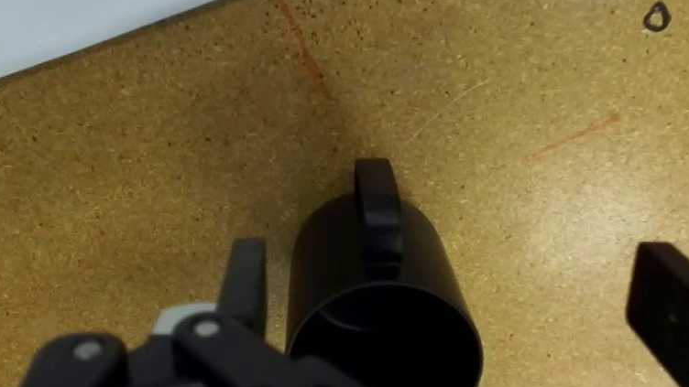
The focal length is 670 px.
Q1. The point at [147, 365] or the point at [301, 209]: which one is nearer the camera?
A1. point at [147, 365]

Q2. Range to the mug at pixel [328, 252], in cm?
A2. 29.0

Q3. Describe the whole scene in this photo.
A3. A black mug lies on its side on a speckled brown board, with its handle facing up and its open end toward the bottom of the photo. Dark gripper parts show at the lower left and right edge. The board has a few reddish marks and a small dark loop drawn on it, and a pale surface shows in the top left corner.

Q4. depth check: the point at [186, 225] vs the point at [267, 7], which is farther
A4. point at [186, 225]

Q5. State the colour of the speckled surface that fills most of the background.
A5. The speckled surface is yellowish brown.

Q6. Which is further off, the point at [504, 24] or the point at [618, 268]?
A6. point at [618, 268]

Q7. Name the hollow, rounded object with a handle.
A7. It is a mug.

